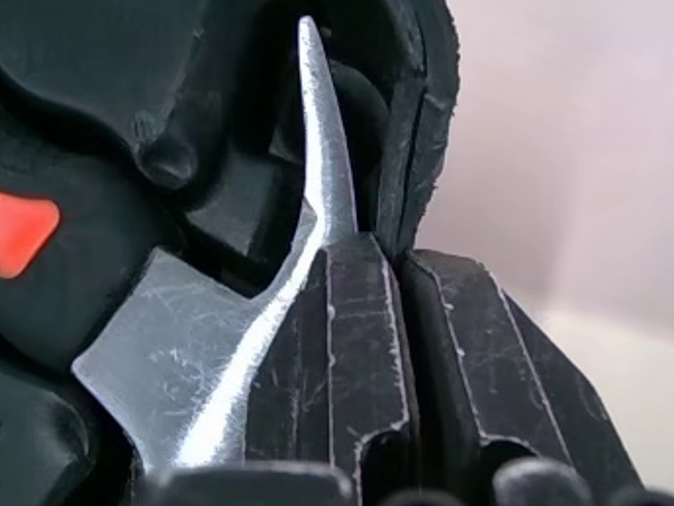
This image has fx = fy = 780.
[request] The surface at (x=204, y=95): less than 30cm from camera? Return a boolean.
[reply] true
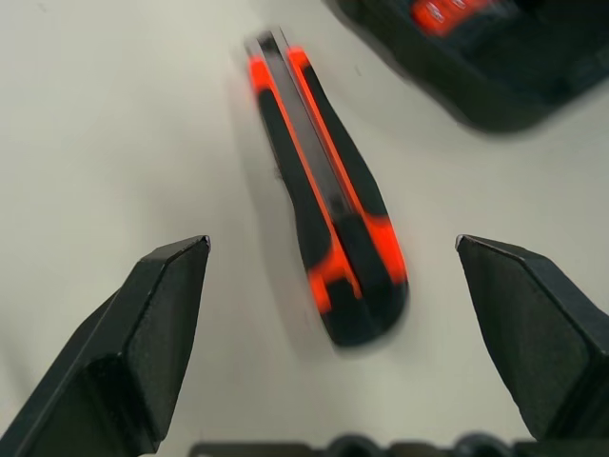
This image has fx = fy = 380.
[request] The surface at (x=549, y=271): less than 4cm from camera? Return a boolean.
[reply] false
